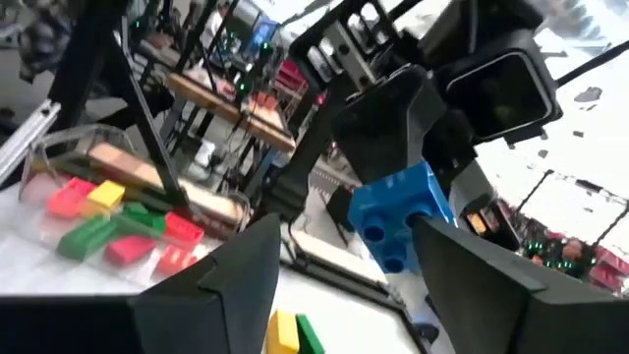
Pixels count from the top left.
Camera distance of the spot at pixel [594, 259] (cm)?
It's about 278.1 centimeters away.

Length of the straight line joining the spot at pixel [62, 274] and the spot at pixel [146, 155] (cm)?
It comes to 26.4 centimeters.

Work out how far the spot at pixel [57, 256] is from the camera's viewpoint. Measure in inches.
Close to 14.1 inches.

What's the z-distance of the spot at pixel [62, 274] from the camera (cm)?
Looks like 34.2 centimeters.

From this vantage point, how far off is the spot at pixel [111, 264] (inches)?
15.3 inches or so.

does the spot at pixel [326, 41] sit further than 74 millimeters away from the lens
Yes.

